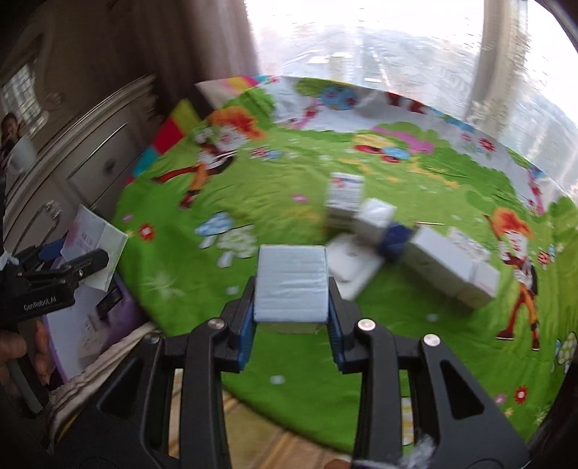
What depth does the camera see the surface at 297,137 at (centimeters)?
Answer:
43.5 cm
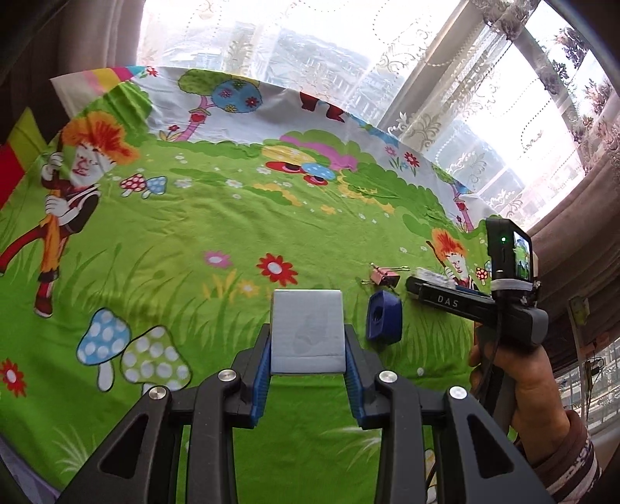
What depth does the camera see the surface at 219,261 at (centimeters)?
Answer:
20.9 cm
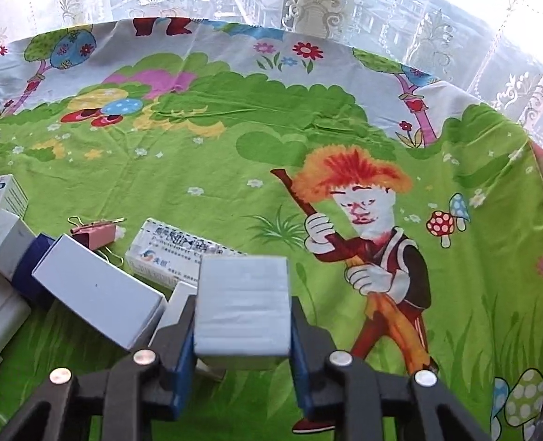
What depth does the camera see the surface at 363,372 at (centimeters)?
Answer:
7.1 cm
